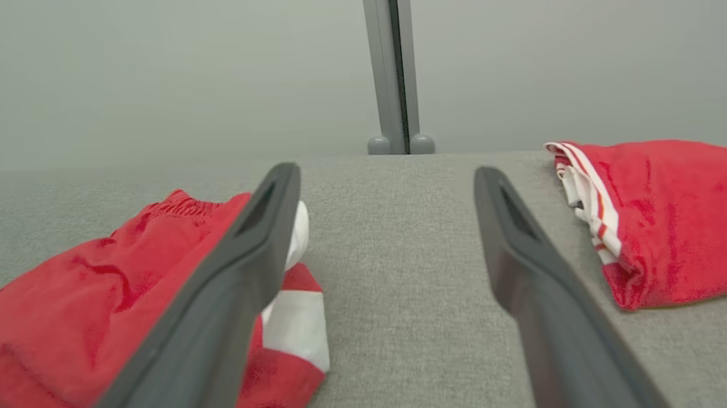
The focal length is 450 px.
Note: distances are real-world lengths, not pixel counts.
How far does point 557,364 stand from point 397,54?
643mm

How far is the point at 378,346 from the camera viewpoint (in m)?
0.239

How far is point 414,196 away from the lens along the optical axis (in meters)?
0.355

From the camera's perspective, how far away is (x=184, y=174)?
45.7 centimetres

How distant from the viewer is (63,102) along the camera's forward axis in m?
0.813

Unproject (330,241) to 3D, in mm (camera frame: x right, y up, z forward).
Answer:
(-22, -25, 317)

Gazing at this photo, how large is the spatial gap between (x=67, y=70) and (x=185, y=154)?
0.243 m

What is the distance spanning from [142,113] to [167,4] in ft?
0.699

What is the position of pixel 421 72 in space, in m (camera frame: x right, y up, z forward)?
(0.088, 0.199, 0.648)

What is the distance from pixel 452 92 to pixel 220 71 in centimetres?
37.3

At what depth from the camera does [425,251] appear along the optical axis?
294mm

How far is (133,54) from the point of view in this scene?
2.384 ft

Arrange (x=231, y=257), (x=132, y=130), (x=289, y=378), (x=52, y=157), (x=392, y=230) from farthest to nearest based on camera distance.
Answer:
(x=52, y=157) > (x=132, y=130) > (x=392, y=230) > (x=289, y=378) > (x=231, y=257)

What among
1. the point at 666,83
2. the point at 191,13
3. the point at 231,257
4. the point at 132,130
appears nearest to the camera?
the point at 231,257

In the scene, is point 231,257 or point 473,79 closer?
point 231,257

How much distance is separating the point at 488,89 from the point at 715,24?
30.7 centimetres

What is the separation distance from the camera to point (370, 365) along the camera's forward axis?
0.230 m

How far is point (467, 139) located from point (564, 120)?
0.486 feet

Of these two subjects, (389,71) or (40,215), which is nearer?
(40,215)

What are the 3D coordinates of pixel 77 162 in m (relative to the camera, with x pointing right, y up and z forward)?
(-0.557, 0.083, 0.891)

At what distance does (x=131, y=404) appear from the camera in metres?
0.060

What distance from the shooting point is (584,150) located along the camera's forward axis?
335 millimetres

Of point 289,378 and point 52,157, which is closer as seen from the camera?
point 289,378
